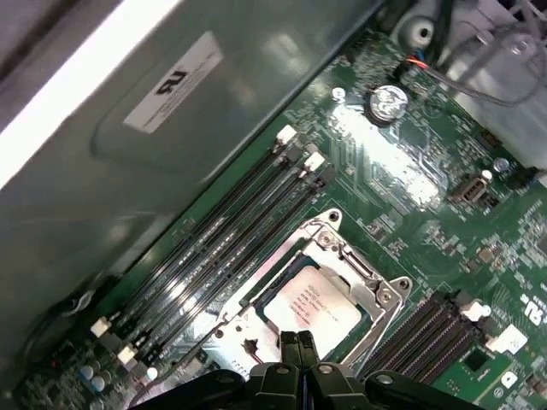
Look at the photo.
depth of the spot at <473, 36> -> approximately 20.5 cm
how far between the spot at <314, 325> and the spot at <473, 36> -> approximately 19.8 cm
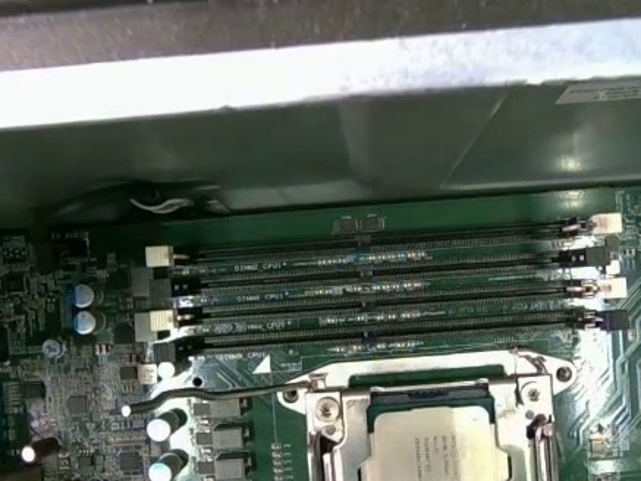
depth of the spot at <248, 433> -> approximately 19.8 cm
how far between the spot at <248, 433> and the spot at <257, 401> -> approximately 1.1 cm
